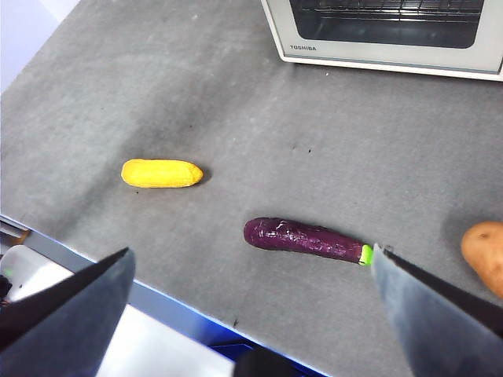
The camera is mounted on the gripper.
The side of the gripper that the brown potato at pixel x=485, y=257 is on is the right.
Measured from the fingertips, the eggplant at pixel x=303, y=239 is 27.7cm away.
Along the tool axis, the brown potato at pixel x=485, y=257 sits beyond the tool tip by 16.8cm.
